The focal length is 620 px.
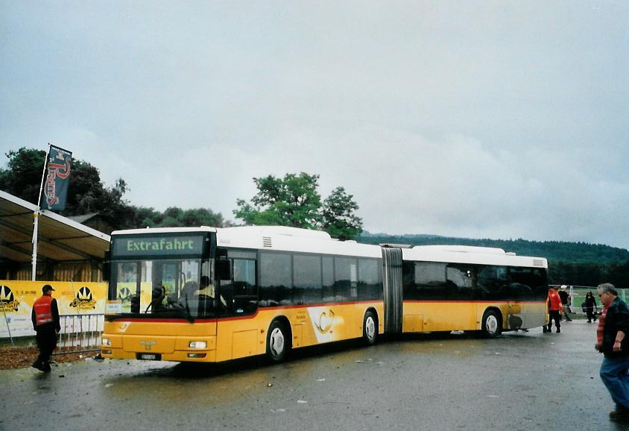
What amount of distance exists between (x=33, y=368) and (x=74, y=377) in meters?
1.82

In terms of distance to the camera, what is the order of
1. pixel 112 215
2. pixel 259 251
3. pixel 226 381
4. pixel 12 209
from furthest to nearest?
1. pixel 112 215
2. pixel 12 209
3. pixel 259 251
4. pixel 226 381

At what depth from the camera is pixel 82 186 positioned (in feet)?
238

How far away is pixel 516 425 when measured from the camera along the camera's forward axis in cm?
786

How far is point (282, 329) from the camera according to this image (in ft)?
46.6

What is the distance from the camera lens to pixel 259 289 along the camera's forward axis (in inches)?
522

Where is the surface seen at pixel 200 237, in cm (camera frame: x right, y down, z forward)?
(-219, 42, 1193)

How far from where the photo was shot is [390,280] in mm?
19367

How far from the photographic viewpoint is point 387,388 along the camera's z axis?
34.5ft

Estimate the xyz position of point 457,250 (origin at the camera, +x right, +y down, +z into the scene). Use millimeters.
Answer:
(4855, 1204, 21123)

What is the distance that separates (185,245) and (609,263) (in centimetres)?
6854

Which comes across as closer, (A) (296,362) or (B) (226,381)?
(B) (226,381)

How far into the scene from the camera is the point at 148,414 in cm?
843

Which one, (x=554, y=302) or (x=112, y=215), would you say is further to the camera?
(x=112, y=215)

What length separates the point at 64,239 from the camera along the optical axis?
1002 inches

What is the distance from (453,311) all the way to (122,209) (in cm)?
6123

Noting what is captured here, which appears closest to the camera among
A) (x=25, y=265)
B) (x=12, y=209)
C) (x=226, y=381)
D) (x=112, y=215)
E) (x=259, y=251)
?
(x=226, y=381)

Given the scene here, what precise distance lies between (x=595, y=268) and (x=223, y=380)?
223 ft

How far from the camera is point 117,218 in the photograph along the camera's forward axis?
74.0 meters

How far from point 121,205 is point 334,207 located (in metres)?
28.8

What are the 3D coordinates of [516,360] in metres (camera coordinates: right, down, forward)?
(4.79, 3.43, 14.69)

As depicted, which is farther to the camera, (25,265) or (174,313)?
(25,265)

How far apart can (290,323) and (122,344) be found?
3.90m
